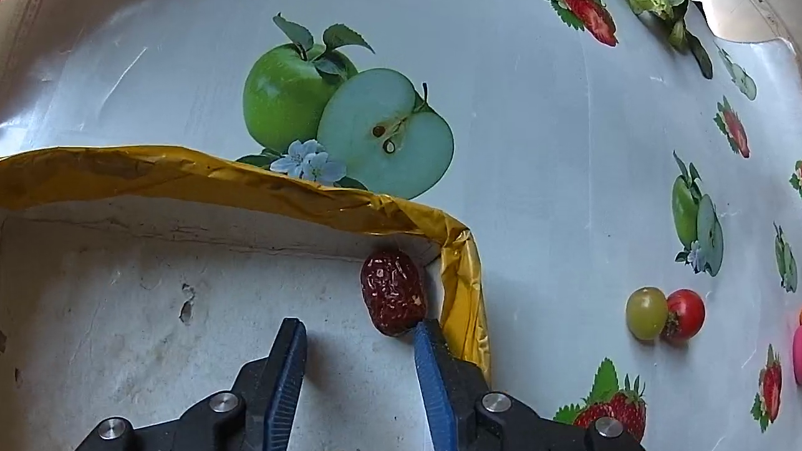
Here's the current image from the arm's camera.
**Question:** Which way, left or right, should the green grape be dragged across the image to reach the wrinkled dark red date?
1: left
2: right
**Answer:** 1

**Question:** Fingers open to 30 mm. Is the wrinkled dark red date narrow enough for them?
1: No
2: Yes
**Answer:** 2

